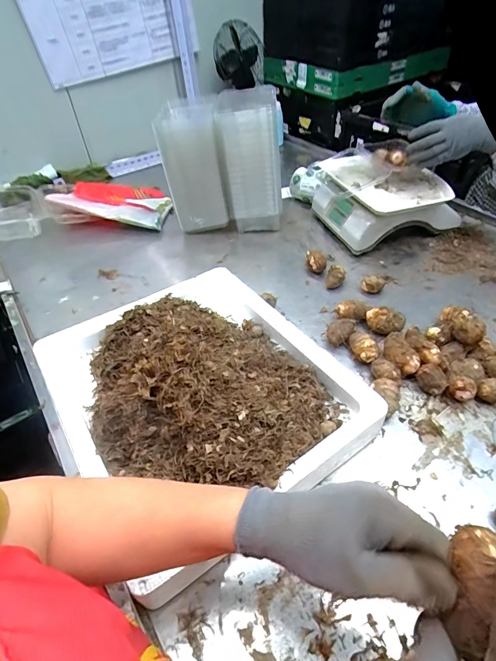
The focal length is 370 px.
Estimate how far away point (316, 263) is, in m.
0.817
